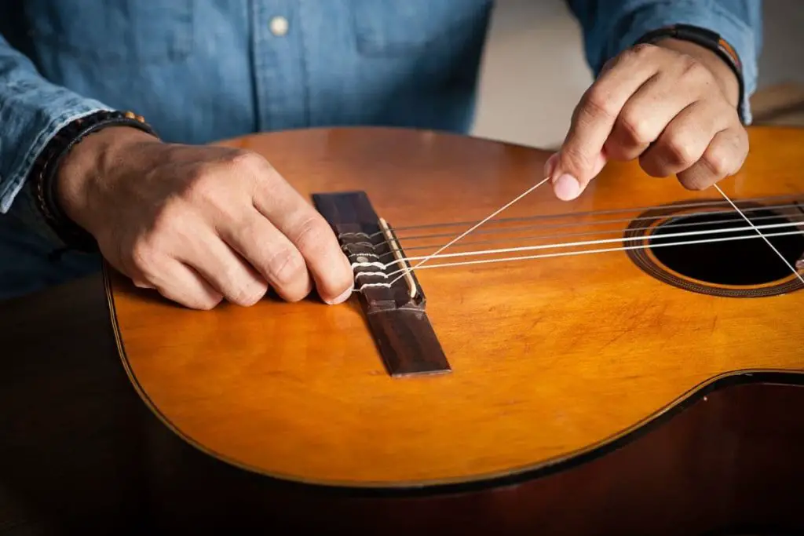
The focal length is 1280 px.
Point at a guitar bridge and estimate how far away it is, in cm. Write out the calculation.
Location: (383, 286)
Opposite edges: (340, 193), (425, 373)
Span in the image = √((425 - 340)² + (373 - 193)²) = 199 px
Physical span ≈ 12.4 cm
Depth = focal length · physical span / span in the image = 1280 · 12.4 / 199 = 79.8 cm
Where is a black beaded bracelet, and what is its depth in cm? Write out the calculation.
Location: (54, 162)
Opposite edges: (49, 225), (102, 111)
Span in the image = √((102 - 49)² + (225 - 111)²) = 126 px
Physical span ≈ 8.2 cm
Depth = focal length · physical span / span in the image = 1280 · 8.2 / 126 = 83.3 cm
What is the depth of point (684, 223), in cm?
89.6
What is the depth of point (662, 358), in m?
0.751
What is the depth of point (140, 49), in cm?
99.9
